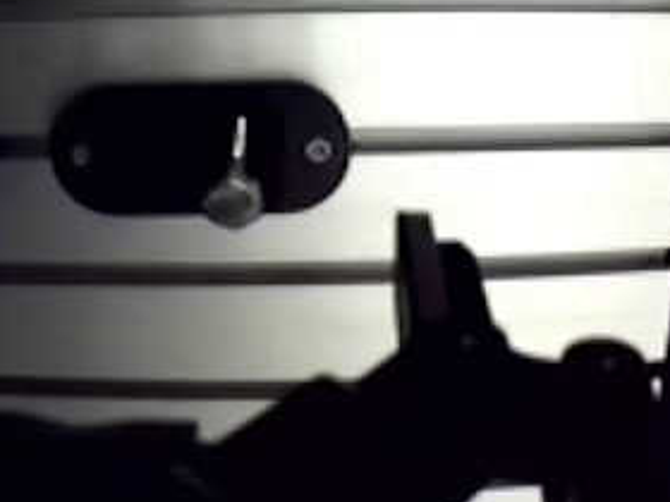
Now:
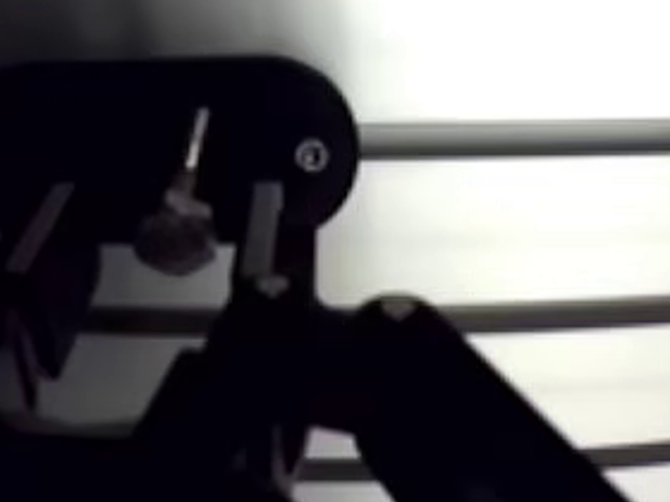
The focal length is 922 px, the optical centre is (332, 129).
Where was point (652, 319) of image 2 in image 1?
[565, 272]
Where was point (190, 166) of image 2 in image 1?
[237, 156]
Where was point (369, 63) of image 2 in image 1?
[358, 85]
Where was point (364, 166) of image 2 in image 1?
[354, 158]
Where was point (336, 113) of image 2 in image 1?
[335, 121]
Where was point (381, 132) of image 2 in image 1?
[367, 134]
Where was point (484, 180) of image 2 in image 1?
[439, 168]
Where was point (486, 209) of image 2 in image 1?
[441, 189]
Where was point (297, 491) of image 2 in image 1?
hidden
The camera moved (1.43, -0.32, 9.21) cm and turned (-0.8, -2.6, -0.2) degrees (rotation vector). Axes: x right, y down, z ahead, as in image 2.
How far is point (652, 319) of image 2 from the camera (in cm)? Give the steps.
Match in image 1: (565, 272)
Lens distortion: too large to triangulate
Depth ≈ 24.1 cm
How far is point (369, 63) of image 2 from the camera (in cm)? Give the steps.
Match in image 1: (358, 85)
Lens distortion: small
Without the rotation = (358, 85) rotated by (0.8, 2.6, 0.2) degrees = (400, 72)
Parallax in x = 400 − 369 = 31 px
Pixels from centre = 400 − 332 = 68 px
Depth = (focal length × move right − pixels from centre × move ahead) ÷ parallax = (922 × 1.43 − 68 × 9.21) ÷ 31 = (1318.46 − 626.28) ÷ 31 = 692.18 ÷ 31 = 22.3 cm
